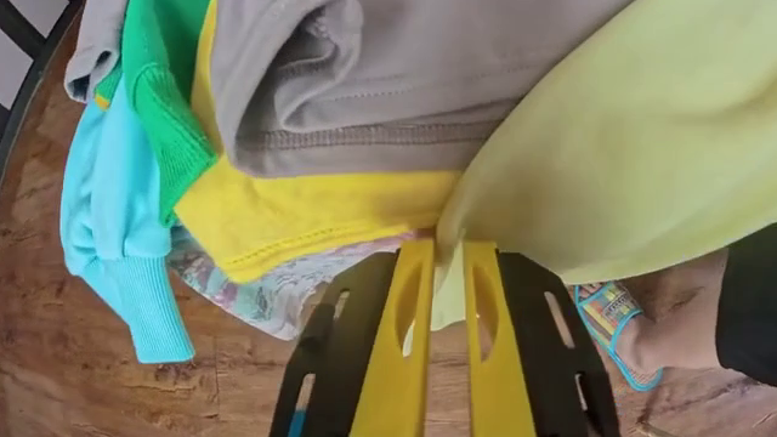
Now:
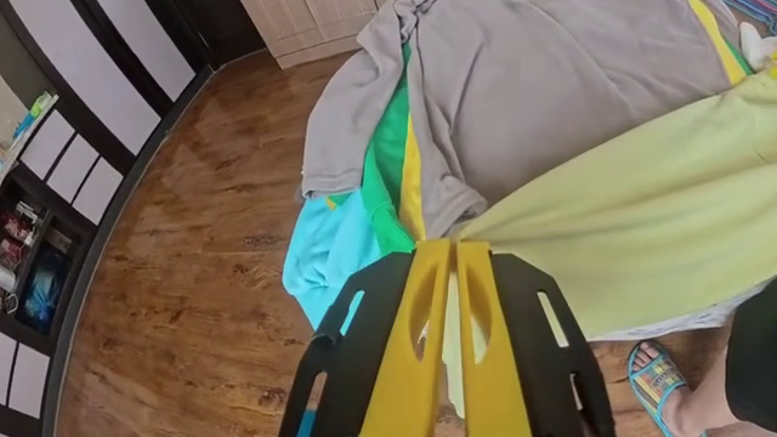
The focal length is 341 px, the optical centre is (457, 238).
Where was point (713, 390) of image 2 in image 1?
[693, 332]
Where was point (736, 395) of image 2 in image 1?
[727, 342]
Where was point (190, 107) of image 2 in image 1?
[63, 40]
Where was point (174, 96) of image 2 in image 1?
[46, 32]
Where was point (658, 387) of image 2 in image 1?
[612, 317]
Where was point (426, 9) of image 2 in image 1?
out of view
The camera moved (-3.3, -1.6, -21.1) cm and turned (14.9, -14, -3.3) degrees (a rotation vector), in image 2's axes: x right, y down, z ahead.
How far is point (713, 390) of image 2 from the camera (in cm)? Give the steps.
Same point in image 1: (693, 332)
Lens distortion: too large to triangulate
Depth by eye ≈ 52.2 cm
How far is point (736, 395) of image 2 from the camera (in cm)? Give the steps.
Same point in image 1: (727, 342)
Lens distortion: too large to triangulate
Depth by eye ≈ 43.2 cm
